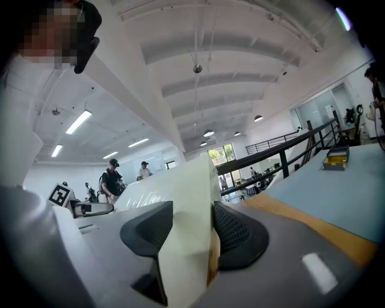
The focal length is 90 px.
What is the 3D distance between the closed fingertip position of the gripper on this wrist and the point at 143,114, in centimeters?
171.1

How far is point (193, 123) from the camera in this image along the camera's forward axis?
5110mm

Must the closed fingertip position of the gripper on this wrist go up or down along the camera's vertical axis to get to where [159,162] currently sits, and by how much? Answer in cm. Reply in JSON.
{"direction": "down", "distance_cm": 33.5}

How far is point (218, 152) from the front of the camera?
7060 millimetres

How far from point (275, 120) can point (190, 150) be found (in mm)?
5831

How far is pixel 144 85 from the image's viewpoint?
4.411 feet

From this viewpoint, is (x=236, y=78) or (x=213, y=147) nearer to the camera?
(x=236, y=78)

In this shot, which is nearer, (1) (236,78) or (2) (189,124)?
(1) (236,78)

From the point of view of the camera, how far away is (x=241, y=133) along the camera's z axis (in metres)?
6.822

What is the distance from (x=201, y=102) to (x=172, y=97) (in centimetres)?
143.8

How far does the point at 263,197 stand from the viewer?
0.458 meters

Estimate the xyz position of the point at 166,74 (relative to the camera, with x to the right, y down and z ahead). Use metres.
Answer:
(-0.731, -2.256, 1.968)

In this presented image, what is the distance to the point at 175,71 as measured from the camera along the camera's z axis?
6.483 feet

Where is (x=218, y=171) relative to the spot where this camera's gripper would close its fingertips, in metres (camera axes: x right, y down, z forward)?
(0.203, 0.062, 0.568)

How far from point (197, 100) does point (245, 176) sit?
626.9 centimetres

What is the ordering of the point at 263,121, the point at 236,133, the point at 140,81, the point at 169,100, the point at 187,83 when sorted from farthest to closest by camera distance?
the point at 236,133, the point at 263,121, the point at 169,100, the point at 187,83, the point at 140,81

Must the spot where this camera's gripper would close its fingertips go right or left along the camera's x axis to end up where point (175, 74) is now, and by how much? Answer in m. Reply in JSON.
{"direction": "left", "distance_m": 0.490}

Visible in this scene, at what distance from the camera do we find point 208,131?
3744 millimetres

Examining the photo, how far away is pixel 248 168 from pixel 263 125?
338.2 cm

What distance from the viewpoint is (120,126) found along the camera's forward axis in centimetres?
338.0

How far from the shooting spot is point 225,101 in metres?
3.912

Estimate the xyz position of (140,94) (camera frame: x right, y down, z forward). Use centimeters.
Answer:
(-80.8, -96.8, 115.4)

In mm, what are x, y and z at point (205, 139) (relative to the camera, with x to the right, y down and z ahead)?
(955, -1269, 6814)

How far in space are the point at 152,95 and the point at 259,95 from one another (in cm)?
539.4

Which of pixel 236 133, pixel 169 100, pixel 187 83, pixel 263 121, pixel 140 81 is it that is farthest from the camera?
pixel 236 133

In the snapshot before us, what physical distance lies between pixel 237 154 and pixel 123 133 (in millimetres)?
7621

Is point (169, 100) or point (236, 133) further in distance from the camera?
point (236, 133)
